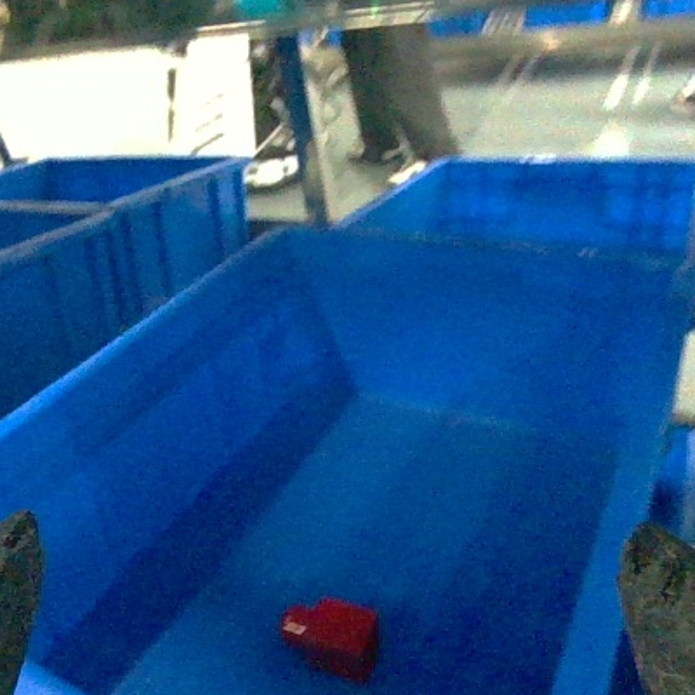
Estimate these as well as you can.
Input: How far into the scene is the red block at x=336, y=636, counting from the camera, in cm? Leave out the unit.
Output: 41.3
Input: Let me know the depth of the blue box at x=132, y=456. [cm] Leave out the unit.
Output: 48.5
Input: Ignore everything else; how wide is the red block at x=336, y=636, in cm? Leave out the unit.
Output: 6.0
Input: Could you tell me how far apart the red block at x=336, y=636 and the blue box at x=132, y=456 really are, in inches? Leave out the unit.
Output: 7.2
